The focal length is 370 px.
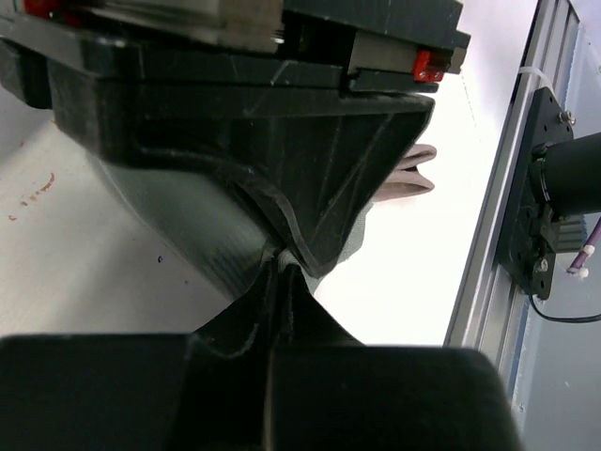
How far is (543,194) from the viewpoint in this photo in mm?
296

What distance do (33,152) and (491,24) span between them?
0.366m

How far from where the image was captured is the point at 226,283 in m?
0.148

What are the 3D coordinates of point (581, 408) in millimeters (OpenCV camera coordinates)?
(249, 159, 321)

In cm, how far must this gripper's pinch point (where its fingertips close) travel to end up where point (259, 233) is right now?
1.9

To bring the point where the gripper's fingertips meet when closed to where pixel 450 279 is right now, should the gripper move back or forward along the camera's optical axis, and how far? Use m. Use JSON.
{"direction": "forward", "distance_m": 0.091}

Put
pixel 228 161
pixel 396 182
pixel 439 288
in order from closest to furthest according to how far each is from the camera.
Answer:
1. pixel 228 161
2. pixel 396 182
3. pixel 439 288

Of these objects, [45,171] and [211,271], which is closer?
[45,171]

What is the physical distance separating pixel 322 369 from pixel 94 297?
0.116 metres

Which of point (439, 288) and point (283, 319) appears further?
point (439, 288)

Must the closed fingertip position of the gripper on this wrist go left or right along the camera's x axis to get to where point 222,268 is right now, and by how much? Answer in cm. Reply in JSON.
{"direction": "left", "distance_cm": 2.5}

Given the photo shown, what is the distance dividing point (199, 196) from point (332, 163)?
0.218 feet

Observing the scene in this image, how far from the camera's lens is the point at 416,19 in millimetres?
75

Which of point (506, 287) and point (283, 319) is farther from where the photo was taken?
point (506, 287)

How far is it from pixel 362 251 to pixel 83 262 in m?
0.130

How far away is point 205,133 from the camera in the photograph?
60 mm

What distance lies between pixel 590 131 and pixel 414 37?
0.481 m

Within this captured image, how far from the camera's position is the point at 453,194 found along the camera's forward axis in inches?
9.98

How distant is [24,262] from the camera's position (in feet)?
0.372

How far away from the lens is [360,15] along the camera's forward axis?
0.206 ft

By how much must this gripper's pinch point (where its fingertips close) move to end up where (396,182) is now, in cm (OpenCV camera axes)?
(6.0, -4.3, 5.4)

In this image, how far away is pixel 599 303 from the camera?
378 mm

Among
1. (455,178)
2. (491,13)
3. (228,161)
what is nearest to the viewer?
(228,161)

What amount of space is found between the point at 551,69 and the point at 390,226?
1.074ft

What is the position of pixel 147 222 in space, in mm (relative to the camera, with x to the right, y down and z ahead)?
(-55, -2, 134)

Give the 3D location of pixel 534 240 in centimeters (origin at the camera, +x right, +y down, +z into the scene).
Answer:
(19.0, 1.0, 29.3)

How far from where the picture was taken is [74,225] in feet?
0.402
